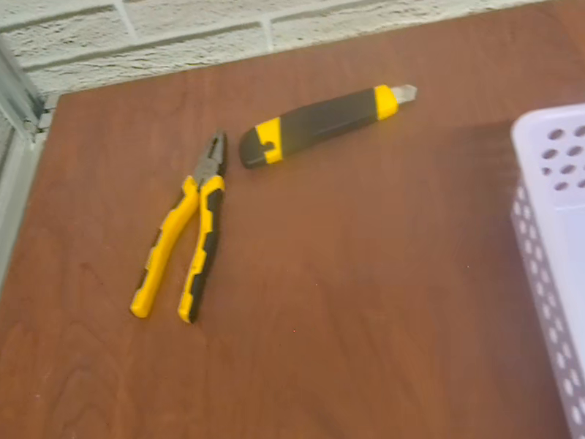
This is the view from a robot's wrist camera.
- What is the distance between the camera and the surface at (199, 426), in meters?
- The surface at (199, 426) sits about 0.318 meters away.
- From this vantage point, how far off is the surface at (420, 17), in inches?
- About 21.3 inches.
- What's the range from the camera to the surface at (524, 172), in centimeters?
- It's about 28.8 centimeters away.
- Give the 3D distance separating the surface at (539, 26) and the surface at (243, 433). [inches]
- It comes to 17.0 inches.
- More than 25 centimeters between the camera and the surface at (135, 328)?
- Yes.
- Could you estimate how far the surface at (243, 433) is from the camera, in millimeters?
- The camera is 310 millimeters from the surface at (243, 433).
